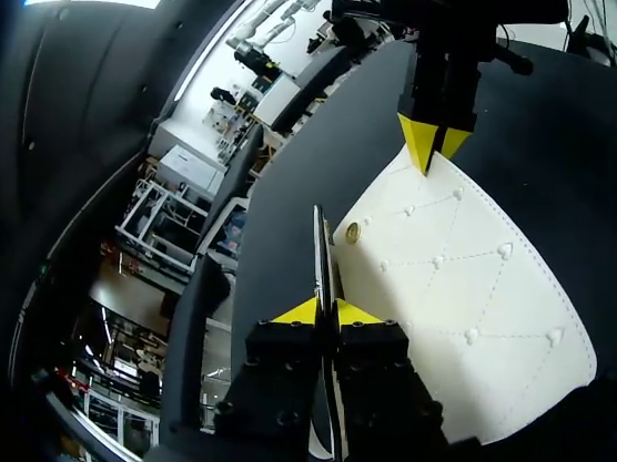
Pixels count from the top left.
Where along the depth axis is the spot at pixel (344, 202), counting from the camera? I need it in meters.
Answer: 0.317 metres.
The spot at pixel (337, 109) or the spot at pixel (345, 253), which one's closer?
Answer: The spot at pixel (345, 253).
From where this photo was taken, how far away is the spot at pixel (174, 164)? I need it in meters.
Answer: 4.131 metres.
